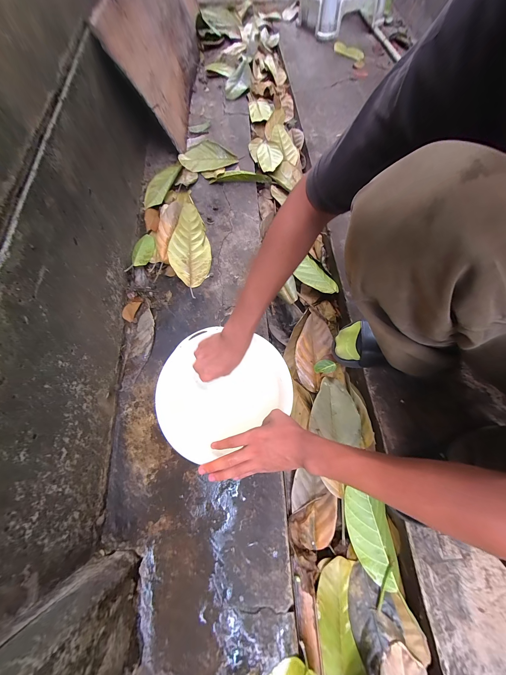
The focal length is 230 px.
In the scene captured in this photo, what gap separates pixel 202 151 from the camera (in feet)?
2.497

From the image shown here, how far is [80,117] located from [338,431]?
848 mm

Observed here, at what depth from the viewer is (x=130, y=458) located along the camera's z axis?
1.550ft

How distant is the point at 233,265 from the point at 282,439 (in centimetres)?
47.2

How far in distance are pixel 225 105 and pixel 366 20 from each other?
0.857 meters

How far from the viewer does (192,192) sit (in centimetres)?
74.0

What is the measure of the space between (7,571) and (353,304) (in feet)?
2.369

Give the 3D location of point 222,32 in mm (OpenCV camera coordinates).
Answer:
(-132, -1341, 1026)

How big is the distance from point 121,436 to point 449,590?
641 mm

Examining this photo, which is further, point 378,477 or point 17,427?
point 17,427

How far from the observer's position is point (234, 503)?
0.444m

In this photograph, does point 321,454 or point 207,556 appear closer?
point 321,454

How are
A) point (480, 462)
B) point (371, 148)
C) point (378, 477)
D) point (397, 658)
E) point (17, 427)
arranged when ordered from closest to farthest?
1. point (371, 148)
2. point (378, 477)
3. point (17, 427)
4. point (480, 462)
5. point (397, 658)

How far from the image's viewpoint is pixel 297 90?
3.118 ft

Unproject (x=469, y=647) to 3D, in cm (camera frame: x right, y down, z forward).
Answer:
(33.2, 47.7, 35.8)

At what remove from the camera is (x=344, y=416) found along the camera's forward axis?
52.7 centimetres

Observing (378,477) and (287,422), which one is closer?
(378,477)

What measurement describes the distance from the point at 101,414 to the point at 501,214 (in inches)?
23.59

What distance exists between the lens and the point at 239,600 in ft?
1.288

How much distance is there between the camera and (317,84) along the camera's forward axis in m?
0.950

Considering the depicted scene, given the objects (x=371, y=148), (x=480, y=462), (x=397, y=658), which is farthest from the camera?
(x=397, y=658)

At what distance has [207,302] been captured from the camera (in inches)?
23.81

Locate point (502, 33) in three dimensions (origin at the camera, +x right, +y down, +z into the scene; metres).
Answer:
(0.154, -0.187, 0.143)
